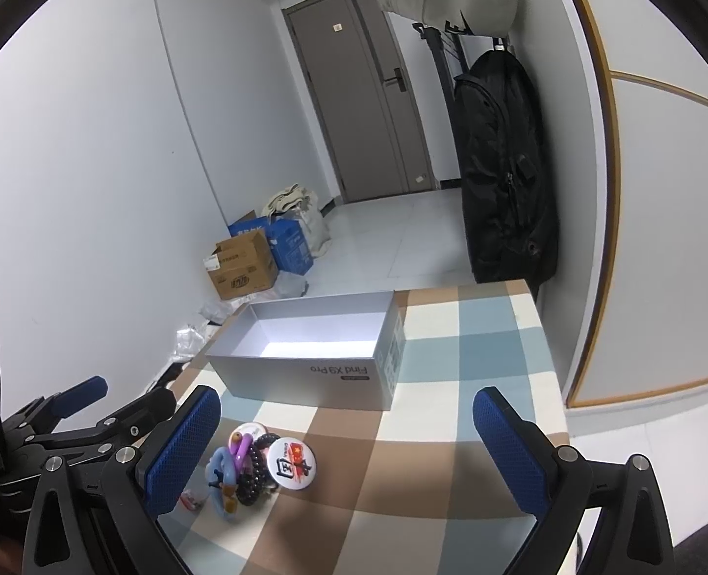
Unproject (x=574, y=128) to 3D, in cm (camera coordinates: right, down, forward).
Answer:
(28.1, -20.6, 26.8)

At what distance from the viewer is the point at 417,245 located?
5.134 feet

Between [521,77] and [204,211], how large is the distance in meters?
1.354

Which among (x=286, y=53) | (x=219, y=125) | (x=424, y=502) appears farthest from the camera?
(x=286, y=53)

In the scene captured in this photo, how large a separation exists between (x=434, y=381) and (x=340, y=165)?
2591 millimetres

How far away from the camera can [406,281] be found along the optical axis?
1273 millimetres

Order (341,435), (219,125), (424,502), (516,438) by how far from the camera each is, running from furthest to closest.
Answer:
(219,125)
(341,435)
(424,502)
(516,438)

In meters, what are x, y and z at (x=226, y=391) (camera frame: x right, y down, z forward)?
(-0.149, 0.120, 0.316)

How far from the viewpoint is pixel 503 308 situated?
12.28 inches

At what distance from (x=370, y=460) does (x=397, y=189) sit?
2561 mm

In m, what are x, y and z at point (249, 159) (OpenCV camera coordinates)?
(-0.618, -0.772, 1.614)

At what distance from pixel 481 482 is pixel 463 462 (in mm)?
21

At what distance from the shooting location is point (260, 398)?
0.949ft

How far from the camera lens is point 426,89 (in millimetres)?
1985

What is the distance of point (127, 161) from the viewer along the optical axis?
0.870 metres

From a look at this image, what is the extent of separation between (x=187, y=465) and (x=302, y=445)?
158 millimetres

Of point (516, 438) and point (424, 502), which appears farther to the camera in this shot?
point (424, 502)

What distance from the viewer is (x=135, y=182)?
91.4cm

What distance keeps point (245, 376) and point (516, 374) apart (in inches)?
9.98

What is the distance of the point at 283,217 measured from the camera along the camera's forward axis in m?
1.584

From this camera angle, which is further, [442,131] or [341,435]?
[442,131]

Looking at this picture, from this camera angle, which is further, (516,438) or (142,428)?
(142,428)

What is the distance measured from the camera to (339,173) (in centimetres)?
260.0
